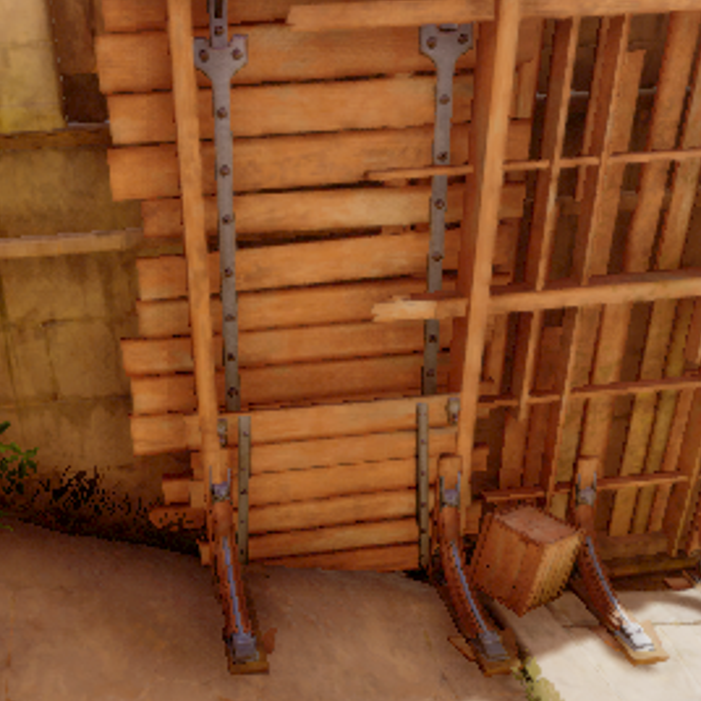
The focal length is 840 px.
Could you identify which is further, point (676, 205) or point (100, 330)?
point (676, 205)

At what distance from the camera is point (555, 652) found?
20.7 feet

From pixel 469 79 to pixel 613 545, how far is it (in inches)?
165

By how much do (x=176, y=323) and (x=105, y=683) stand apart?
8.64 feet

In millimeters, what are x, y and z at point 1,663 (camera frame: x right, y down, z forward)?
(-2291, 2032, 4975)

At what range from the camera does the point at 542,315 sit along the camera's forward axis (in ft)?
23.0

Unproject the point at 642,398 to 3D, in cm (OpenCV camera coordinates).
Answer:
(241, 48, 750)

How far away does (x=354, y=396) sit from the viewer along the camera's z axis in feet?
22.1

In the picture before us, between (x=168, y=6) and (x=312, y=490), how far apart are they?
3.43 m

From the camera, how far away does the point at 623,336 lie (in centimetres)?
725

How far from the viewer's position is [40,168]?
228 inches

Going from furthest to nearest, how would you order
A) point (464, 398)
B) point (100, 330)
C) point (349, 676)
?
point (464, 398)
point (100, 330)
point (349, 676)

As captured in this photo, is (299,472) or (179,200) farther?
(299,472)

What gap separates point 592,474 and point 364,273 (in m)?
2.66

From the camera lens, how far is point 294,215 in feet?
20.3

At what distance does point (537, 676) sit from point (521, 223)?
3.37 metres

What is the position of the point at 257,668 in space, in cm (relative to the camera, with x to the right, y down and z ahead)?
(-63, 217, 539)

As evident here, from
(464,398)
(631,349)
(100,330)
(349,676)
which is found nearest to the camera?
(349,676)

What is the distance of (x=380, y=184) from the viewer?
645 centimetres

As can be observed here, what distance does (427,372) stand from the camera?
268 inches

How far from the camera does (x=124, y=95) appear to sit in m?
5.67

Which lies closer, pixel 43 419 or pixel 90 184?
pixel 90 184

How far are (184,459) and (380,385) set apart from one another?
1.68 metres
